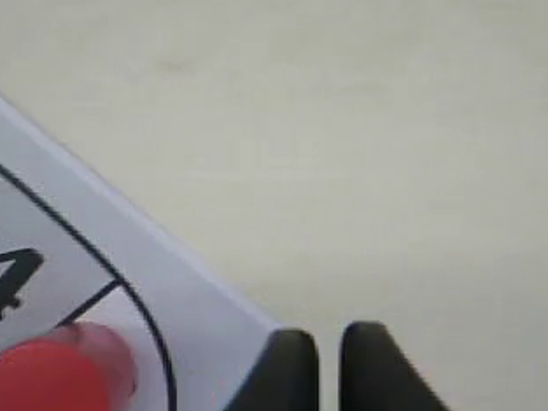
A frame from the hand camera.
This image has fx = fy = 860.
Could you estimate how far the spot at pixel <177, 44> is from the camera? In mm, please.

approximately 271 millimetres

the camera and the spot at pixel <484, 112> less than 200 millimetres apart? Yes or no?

no

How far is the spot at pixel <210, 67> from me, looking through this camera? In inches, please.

approximately 11 inches

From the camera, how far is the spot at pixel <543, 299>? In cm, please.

approximately 27 centimetres

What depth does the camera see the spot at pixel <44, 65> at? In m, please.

approximately 0.27 metres

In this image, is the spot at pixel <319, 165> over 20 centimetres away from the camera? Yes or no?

yes

